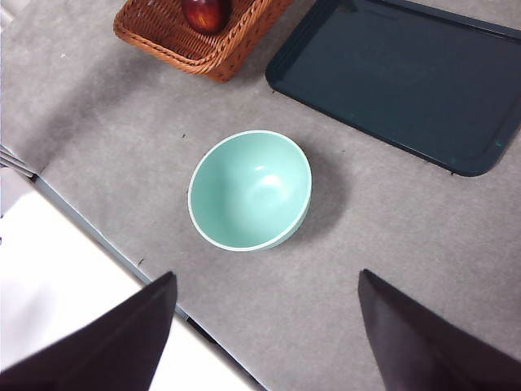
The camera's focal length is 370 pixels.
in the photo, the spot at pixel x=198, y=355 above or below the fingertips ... below
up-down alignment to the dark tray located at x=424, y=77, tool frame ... up 4.7 centimetres
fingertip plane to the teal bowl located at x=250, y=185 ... 26.1 centimetres
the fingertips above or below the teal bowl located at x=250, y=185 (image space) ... below
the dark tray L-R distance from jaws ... right 16.3 centimetres
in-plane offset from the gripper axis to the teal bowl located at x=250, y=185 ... left 1.8 centimetres, down 5.9 centimetres
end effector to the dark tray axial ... 29.6 centimetres
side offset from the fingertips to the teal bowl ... left 1.8 centimetres
